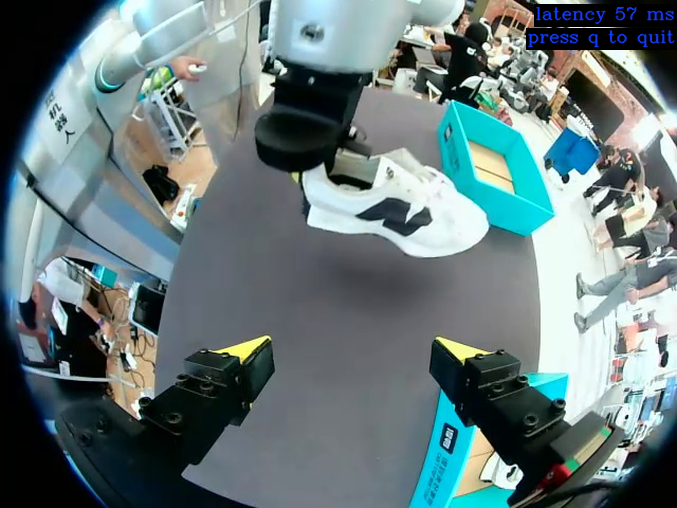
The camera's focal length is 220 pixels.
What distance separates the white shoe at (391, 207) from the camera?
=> approx. 266 mm
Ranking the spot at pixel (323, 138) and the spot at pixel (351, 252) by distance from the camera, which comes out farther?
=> the spot at pixel (351, 252)
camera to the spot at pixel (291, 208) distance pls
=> approx. 489 mm
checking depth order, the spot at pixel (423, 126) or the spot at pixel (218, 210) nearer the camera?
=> the spot at pixel (218, 210)
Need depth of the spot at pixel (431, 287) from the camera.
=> approx. 457 mm
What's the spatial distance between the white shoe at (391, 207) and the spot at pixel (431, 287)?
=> approx. 257 mm
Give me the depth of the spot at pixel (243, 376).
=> approx. 76 mm
